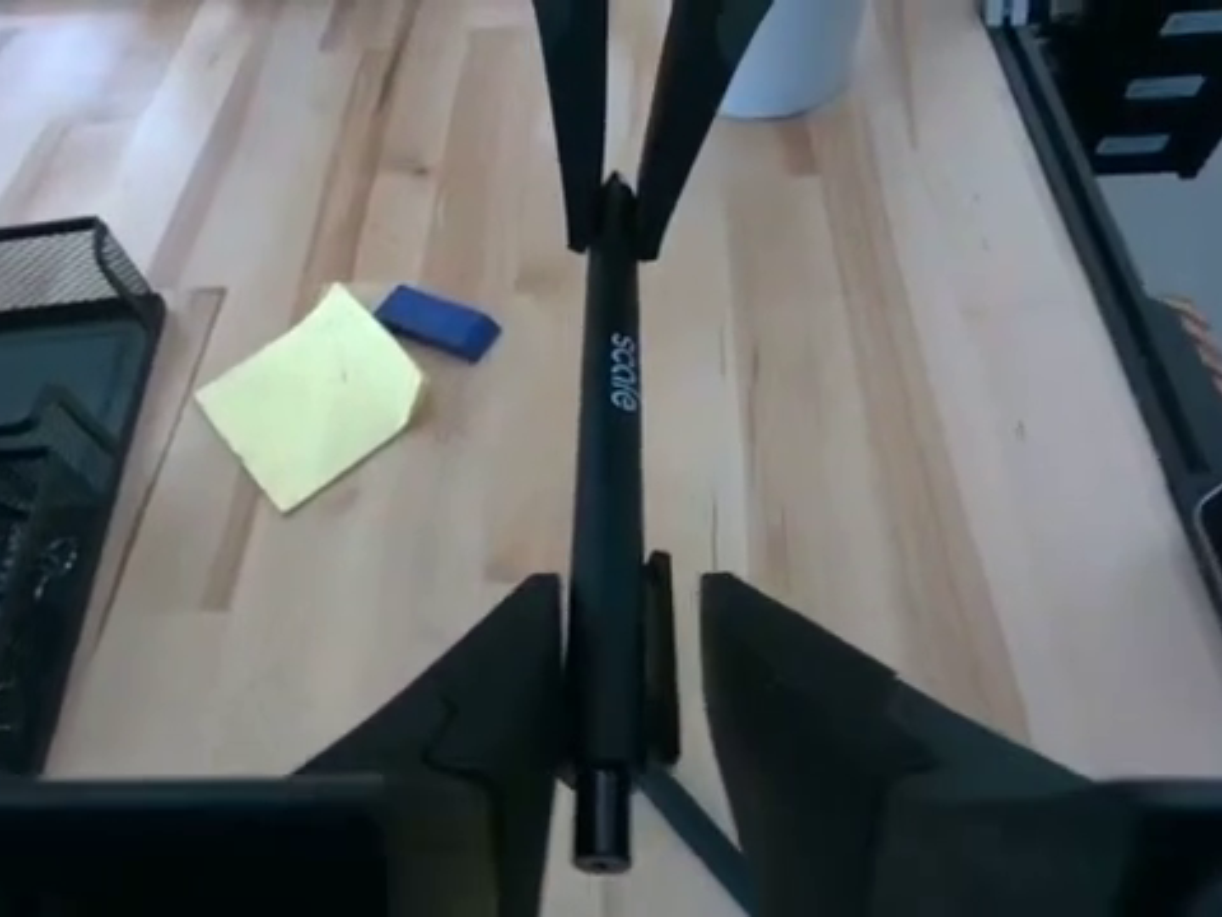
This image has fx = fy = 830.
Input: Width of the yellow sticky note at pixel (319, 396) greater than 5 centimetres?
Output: yes
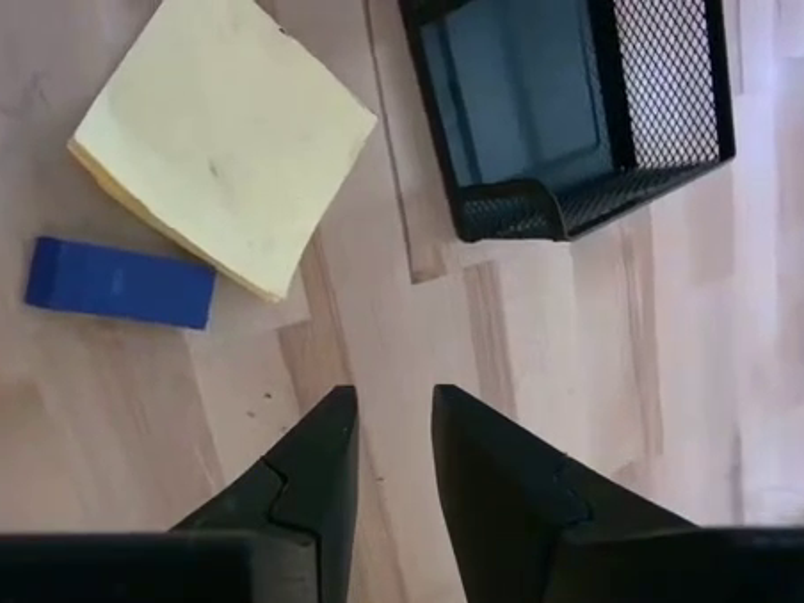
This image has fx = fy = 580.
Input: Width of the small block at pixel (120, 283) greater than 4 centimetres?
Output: no
